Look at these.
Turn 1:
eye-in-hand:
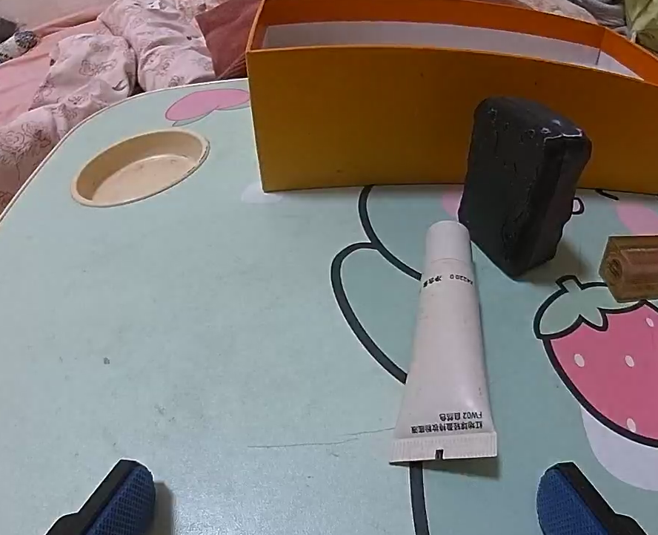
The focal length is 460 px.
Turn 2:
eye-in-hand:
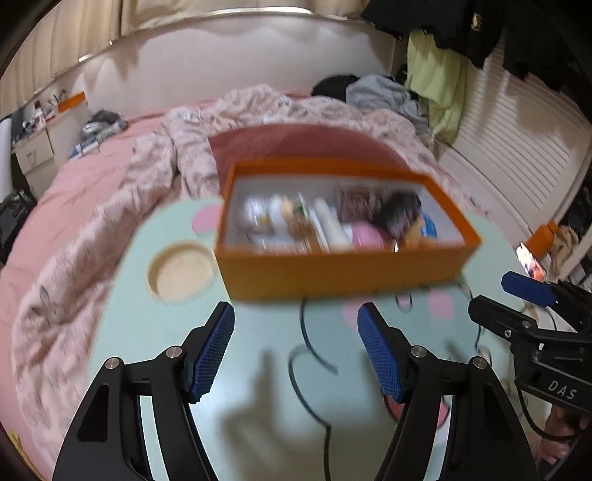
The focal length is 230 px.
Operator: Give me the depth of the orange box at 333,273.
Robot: Its depth is about 16.5 cm.
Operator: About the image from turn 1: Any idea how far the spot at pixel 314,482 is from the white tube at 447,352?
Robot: Best guess: 5.1 cm.
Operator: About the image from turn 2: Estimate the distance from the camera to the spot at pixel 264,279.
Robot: Roughly 16.3 cm.
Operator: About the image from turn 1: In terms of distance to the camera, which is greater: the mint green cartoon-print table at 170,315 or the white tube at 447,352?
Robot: the mint green cartoon-print table
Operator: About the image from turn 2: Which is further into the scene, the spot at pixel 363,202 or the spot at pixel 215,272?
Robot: It would be the spot at pixel 363,202.
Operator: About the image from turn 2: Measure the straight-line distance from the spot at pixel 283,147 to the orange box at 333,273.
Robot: roughly 20.3 cm
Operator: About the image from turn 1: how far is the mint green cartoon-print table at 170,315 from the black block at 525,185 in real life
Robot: Just about 12.7 cm.
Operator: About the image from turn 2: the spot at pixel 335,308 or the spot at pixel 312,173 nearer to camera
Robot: The spot at pixel 335,308 is nearer the lens.
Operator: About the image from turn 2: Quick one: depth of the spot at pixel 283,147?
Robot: Looks like 28.9 cm.
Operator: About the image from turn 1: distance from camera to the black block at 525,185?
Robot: About 13.8 cm.
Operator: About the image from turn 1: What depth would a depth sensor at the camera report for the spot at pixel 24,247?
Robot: Estimated at 18.6 cm.
